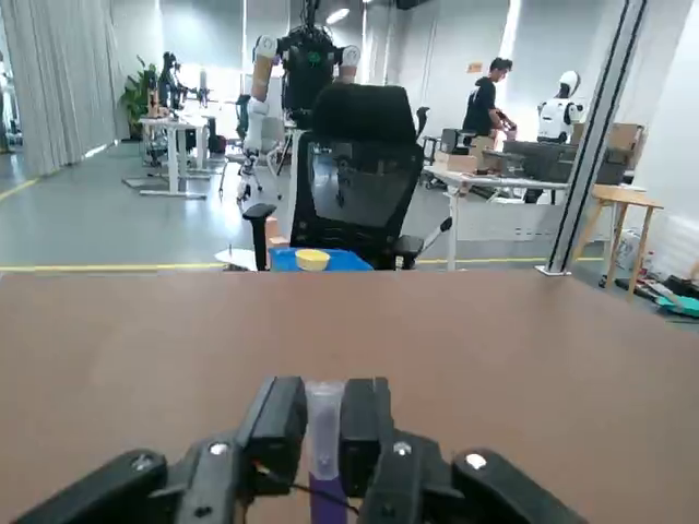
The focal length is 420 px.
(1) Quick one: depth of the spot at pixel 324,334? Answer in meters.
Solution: Roughly 0.62 m.
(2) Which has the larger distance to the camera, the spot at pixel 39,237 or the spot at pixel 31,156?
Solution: It's the spot at pixel 31,156.
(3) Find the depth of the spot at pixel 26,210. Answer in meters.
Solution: The spot at pixel 26,210 sits about 3.54 m away.
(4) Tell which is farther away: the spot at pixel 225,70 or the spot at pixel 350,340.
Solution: The farther one is the spot at pixel 225,70.
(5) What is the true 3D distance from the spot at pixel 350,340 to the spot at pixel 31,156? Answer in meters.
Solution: 5.26 m
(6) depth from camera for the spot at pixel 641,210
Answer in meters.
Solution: Somewhere near 3.45 m.
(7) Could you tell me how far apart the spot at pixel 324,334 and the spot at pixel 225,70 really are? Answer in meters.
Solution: Straight line: 5.90 m.
